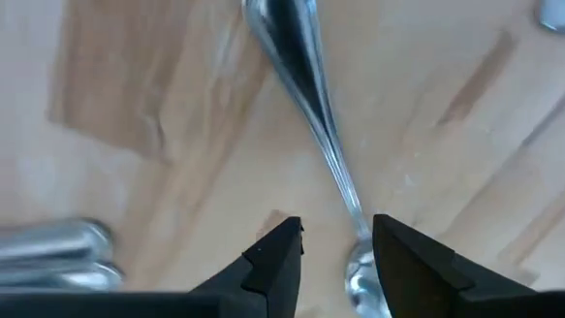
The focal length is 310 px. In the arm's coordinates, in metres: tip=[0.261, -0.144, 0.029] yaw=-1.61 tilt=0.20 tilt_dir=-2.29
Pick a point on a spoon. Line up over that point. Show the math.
Spoon: pixel (283, 19)
Going straight down, the gripper lands at: (321, 180)
Error right in the picture ≈ -0.016 m
Error up in the picture ≈ 0.066 m
Picture right, in the arm's axes = (cos(yaw), sin(yaw)) = (cos(-1.61), sin(-1.61)) = (-0.039, -0.999)
Picture up, in the arm's axes = (-sin(yaw), cos(yaw)) = (0.999, -0.039)
Move = error right * picture right + error up * picture up = -0.016 * (-0.039, -0.999) + 0.066 * (0.999, -0.039) = (0.067, 0.013) m
Goal = tip + move = (0.261, -0.144) + (0.067, 0.013) = (0.328, -0.131) m
Distance to move = sqrt(0.067^2 + 0.013^2) = 0.068 m
Lined up already (within 0.02 m)? 0.068 >= 0.02, so no
